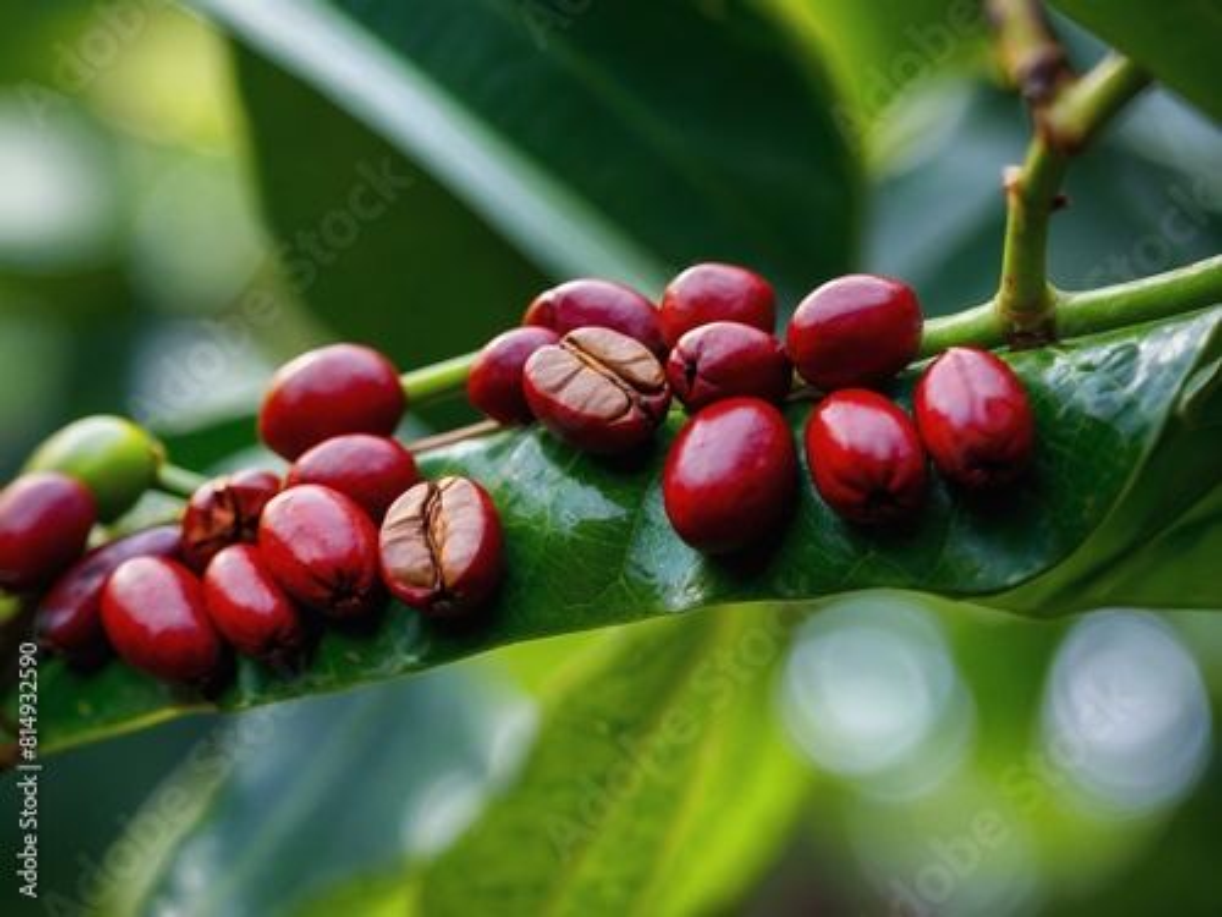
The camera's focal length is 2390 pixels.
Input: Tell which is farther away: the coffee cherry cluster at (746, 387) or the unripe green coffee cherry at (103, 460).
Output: The unripe green coffee cherry
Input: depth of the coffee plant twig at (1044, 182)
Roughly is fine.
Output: 21 centimeters
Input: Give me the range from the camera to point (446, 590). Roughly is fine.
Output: 22 centimeters
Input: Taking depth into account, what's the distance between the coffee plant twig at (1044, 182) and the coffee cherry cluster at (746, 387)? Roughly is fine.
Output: 3 centimeters
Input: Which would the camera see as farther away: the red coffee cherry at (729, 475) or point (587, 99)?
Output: Point (587, 99)
